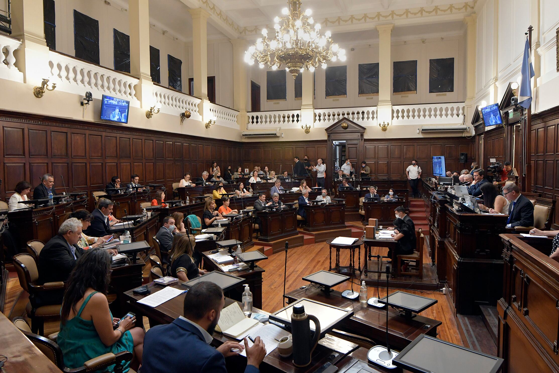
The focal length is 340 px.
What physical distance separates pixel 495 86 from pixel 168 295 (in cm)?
1111

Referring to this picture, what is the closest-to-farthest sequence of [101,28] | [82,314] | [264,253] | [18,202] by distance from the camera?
[82,314]
[18,202]
[264,253]
[101,28]

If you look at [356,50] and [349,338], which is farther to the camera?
[356,50]

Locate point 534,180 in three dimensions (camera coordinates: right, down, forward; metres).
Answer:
(5.58, -0.12, 7.44)

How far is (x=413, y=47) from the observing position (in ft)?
52.0

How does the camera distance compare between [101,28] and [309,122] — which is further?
[309,122]

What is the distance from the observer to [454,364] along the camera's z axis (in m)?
1.74

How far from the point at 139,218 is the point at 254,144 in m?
10.3

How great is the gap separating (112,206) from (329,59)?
235 inches

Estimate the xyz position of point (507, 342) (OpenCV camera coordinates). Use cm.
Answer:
(185, 126, 276)

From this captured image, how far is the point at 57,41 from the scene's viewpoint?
32.9 feet

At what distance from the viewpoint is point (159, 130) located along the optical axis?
431 inches

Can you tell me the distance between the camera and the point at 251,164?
53.7 ft

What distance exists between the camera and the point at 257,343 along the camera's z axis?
1.87 metres

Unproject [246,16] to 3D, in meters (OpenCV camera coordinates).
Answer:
(-1.44, -7.41, 14.81)

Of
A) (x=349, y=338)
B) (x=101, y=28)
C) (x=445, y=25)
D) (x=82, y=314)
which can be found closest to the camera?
(x=82, y=314)

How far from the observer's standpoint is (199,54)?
12797 millimetres

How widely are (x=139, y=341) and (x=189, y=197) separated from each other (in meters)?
6.90

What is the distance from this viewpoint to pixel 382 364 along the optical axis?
1942mm

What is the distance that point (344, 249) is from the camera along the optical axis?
8562 millimetres

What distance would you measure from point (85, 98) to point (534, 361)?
30.3ft

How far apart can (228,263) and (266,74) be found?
15.0 m
